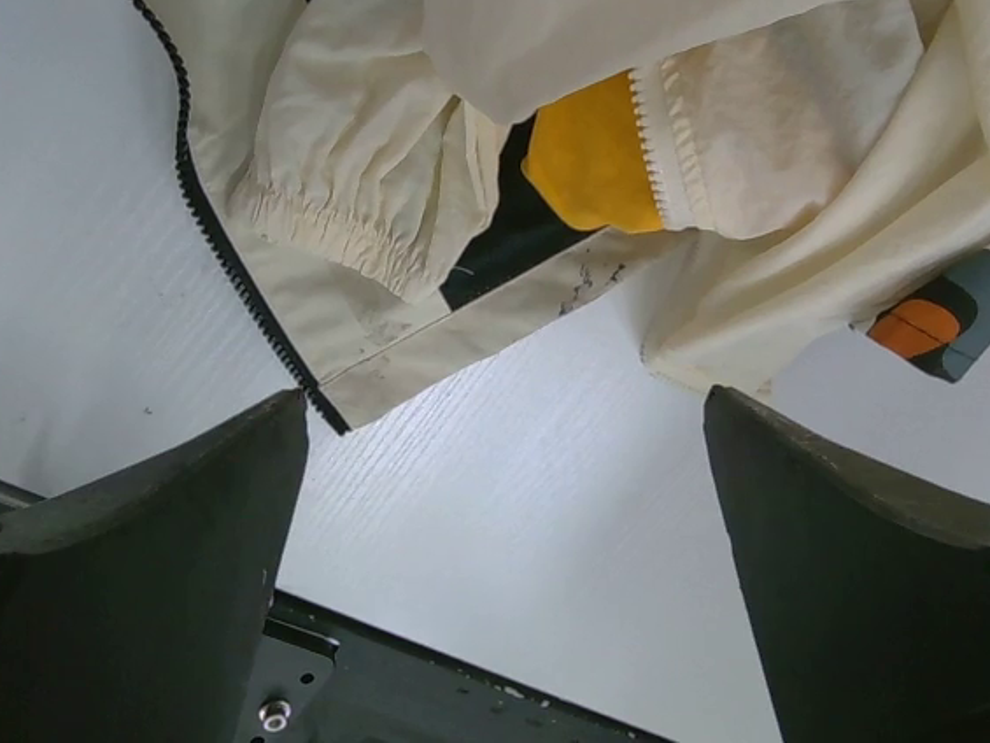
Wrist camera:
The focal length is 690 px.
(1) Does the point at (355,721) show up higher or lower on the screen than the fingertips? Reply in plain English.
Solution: In the picture, the point at (355,721) appears lower than the fingertips.
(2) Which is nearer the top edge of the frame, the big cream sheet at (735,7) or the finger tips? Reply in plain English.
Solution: The big cream sheet at (735,7) is closer to the top edge than the finger tips.
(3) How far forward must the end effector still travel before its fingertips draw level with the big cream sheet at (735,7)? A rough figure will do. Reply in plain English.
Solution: The along-axis distance from the fingertips to the big cream sheet at (735,7) works out to 7cm.
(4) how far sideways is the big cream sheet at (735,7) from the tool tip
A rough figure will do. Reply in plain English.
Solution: The arm's lateral step to align the jaws with the big cream sheet at (735,7) is 5cm right.
